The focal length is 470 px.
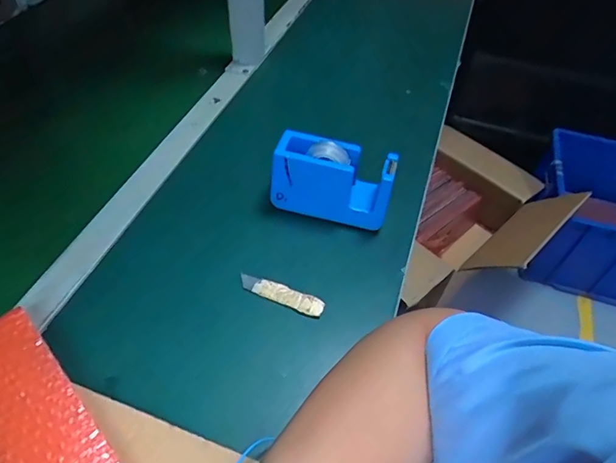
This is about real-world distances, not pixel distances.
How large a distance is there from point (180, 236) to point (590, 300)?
1377 millimetres

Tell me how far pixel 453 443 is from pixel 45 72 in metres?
0.819

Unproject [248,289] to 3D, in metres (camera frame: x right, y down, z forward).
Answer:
(-0.060, 0.057, 0.463)

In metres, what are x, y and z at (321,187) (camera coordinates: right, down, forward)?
(0.014, -0.047, 0.500)

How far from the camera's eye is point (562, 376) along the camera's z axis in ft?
0.854

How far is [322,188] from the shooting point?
0.501 meters

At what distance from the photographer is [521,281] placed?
4.691 ft

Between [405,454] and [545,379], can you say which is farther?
[405,454]

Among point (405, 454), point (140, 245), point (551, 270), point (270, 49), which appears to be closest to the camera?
point (405, 454)

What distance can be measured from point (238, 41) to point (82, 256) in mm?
413

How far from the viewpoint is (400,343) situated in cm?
36.6

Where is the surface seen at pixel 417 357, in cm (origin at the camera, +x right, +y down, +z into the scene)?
(8.2, 9.4, 34.9)

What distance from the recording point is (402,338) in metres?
0.367

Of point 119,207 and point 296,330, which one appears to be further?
point 119,207

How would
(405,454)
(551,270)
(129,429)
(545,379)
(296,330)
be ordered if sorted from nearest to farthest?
(545,379) → (405,454) → (129,429) → (296,330) → (551,270)

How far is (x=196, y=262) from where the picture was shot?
0.480m

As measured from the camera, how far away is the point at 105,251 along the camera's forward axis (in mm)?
483

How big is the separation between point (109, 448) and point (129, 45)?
64.9 centimetres

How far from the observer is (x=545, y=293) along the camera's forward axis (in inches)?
57.17

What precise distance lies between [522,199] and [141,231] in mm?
1153

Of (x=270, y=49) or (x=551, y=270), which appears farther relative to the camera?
(x=551, y=270)

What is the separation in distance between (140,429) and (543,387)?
29.0cm

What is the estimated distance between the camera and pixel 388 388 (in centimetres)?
36.0
